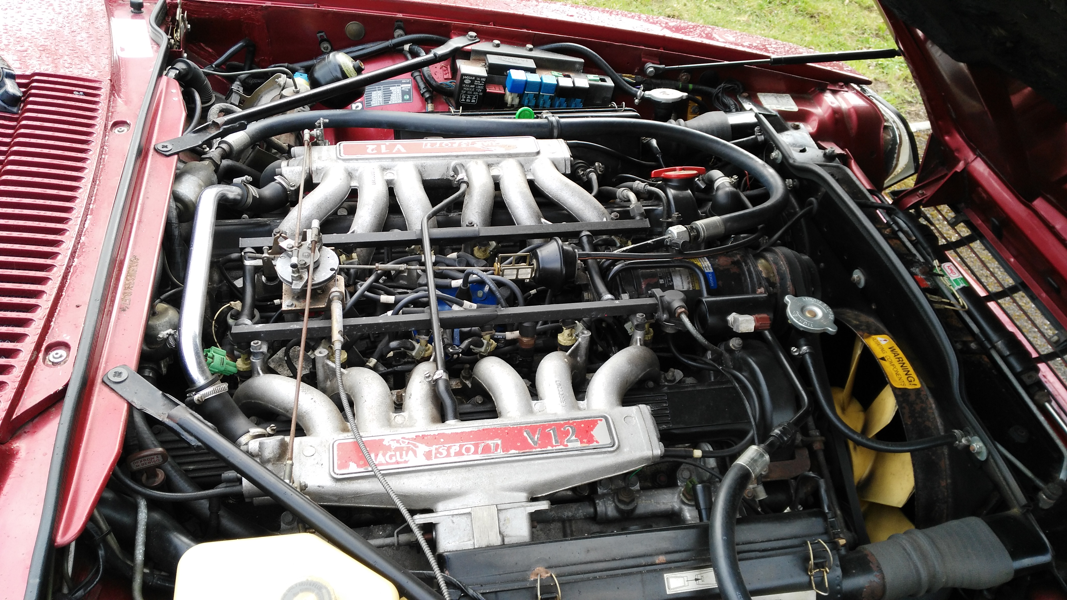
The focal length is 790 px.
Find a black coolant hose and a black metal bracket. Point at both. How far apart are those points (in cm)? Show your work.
Black coolant hose: pixel (543, 132), depth ≈ 135.4 cm
Black metal bracket: pixel (447, 318), depth ≈ 101.2 cm
Difference across the image ≈ 33.7 cm
Depth difference = 135.4 − 101.2 = 34.2 cm
Distance = √(difference across the image² + depth difference²) = √(33.7² + 34.2²) = 48.0 cm
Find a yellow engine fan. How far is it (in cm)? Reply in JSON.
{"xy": [871, 464], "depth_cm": 113.5}
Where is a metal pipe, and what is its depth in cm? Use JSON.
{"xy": [195, 322], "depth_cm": 94.3}
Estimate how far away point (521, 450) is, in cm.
92.4
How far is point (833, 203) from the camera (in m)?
1.25
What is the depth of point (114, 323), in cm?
89.9
